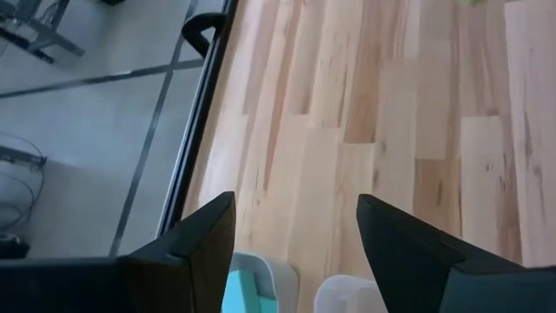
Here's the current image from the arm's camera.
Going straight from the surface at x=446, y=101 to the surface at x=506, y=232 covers 148 millimeters.
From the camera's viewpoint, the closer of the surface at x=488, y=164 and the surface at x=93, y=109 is the surface at x=488, y=164.
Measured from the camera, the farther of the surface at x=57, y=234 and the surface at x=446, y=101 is the surface at x=57, y=234.
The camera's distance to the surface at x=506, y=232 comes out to 255 millimeters.
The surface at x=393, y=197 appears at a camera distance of 308 millimeters.
